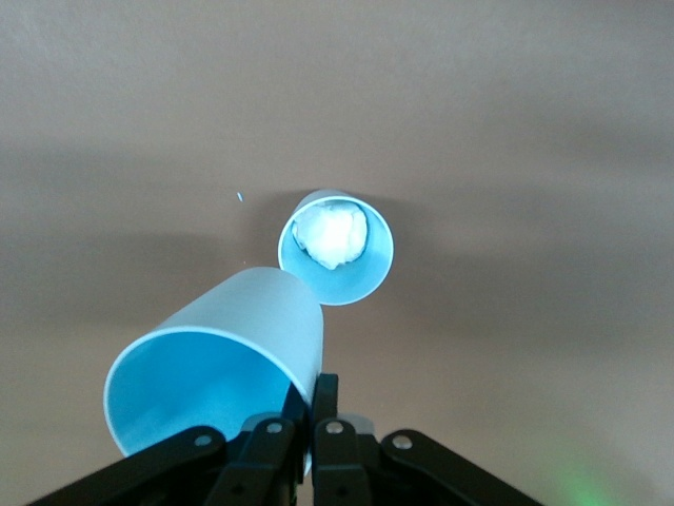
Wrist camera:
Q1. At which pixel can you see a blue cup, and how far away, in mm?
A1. <217, 373>, 199 mm

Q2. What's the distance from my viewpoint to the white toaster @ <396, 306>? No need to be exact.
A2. I can't find the white toaster in this picture.

